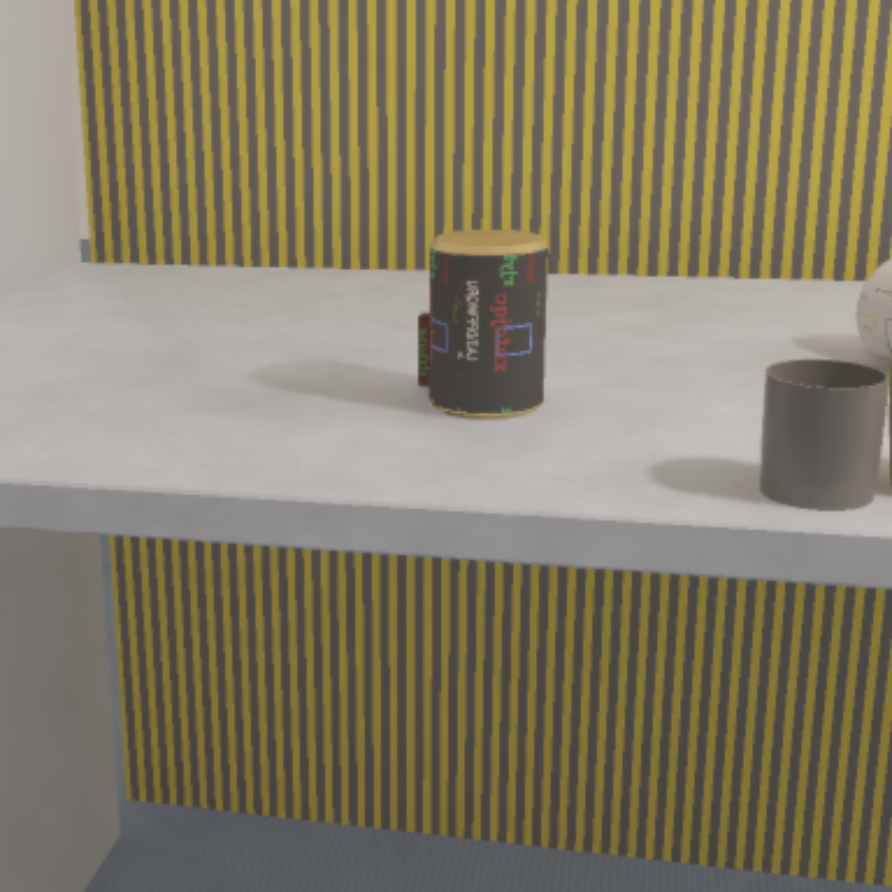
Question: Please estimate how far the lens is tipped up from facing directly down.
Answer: 73 deg

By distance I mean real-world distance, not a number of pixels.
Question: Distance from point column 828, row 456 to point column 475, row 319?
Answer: 24.0 centimeters

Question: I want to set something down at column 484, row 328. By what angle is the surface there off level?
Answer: 90 deg

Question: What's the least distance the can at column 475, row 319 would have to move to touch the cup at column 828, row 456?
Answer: 17.1 centimeters

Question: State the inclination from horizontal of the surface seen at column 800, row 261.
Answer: 90 deg

